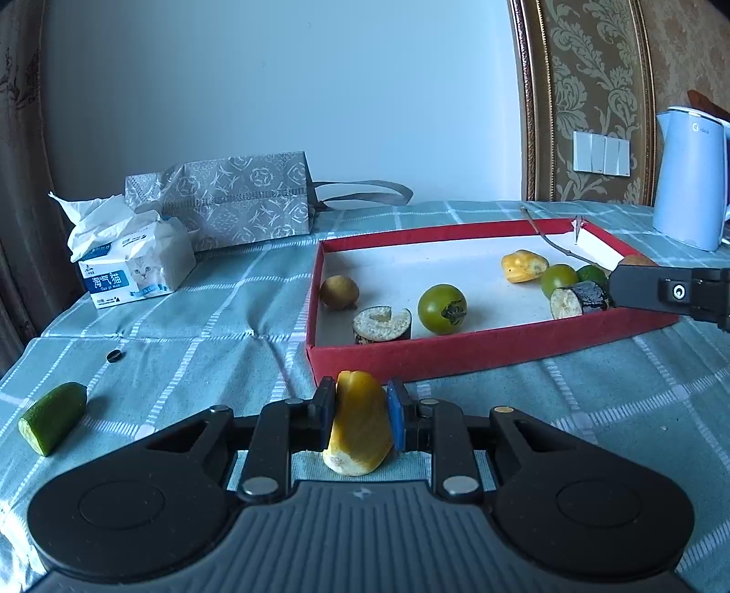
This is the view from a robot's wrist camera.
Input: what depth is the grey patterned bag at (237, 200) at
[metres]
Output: Roughly 0.441 metres from the viewpoint.
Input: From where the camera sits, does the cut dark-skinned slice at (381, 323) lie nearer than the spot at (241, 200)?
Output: yes
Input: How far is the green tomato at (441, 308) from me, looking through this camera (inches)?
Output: Close to 8.6 inches.
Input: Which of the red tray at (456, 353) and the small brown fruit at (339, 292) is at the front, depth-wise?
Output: The closer one is the red tray.
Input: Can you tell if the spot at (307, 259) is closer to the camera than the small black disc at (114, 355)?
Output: no
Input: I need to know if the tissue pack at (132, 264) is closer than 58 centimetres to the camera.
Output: yes
